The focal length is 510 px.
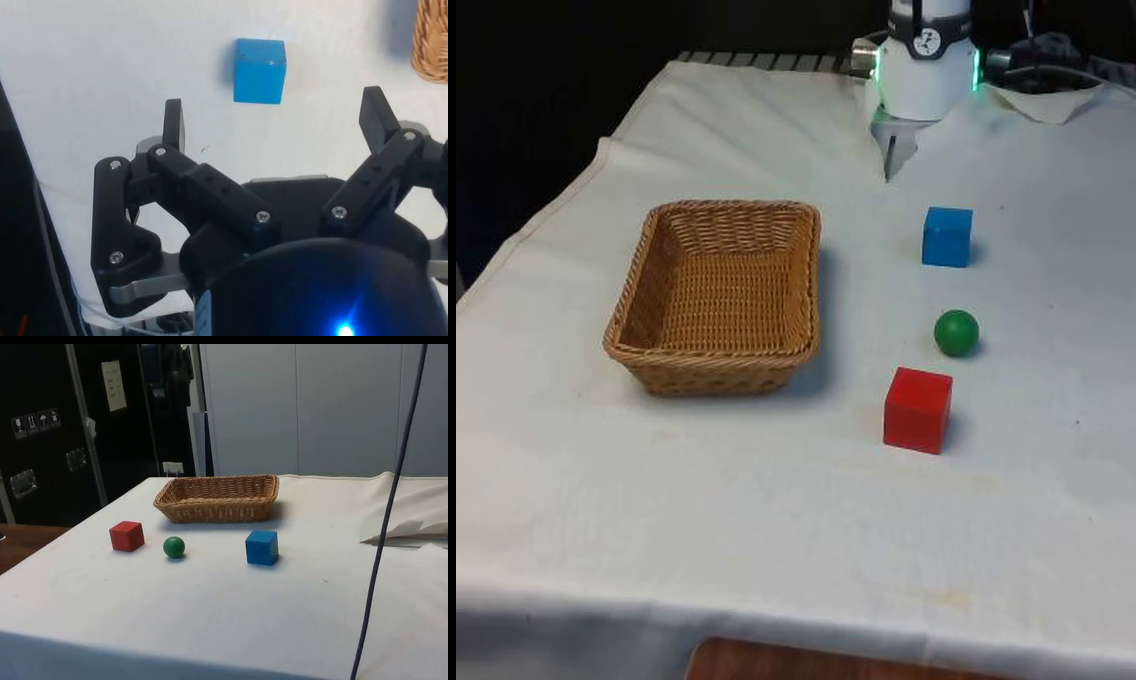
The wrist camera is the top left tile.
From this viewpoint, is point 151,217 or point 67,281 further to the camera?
point 67,281

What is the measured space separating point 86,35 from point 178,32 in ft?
0.327

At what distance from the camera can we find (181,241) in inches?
30.24

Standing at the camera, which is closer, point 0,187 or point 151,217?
point 151,217

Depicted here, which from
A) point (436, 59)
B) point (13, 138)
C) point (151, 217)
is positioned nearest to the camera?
point (436, 59)

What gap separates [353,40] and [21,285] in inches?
38.87

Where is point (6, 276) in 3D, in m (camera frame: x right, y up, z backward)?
(-0.520, -0.259, -1.213)

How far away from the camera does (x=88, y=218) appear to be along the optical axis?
74.3 centimetres

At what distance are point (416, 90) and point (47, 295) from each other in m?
0.959

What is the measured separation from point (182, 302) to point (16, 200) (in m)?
0.780

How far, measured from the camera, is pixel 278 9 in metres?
0.524

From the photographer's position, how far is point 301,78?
22.67 inches

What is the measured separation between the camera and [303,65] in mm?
565

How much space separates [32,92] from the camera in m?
0.599

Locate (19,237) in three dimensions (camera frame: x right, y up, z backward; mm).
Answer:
(-537, -183, -1331)

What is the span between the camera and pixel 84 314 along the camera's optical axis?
90.9 centimetres

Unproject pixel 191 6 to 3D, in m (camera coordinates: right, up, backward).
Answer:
(-0.033, 0.164, -0.524)

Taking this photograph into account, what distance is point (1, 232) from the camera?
1351mm

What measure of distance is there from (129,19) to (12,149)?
3.876 ft

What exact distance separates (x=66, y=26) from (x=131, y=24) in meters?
0.070

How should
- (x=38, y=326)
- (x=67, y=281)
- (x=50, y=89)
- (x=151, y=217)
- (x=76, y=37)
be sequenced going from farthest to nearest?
1. (x=38, y=326)
2. (x=67, y=281)
3. (x=151, y=217)
4. (x=50, y=89)
5. (x=76, y=37)

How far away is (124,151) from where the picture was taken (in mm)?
654
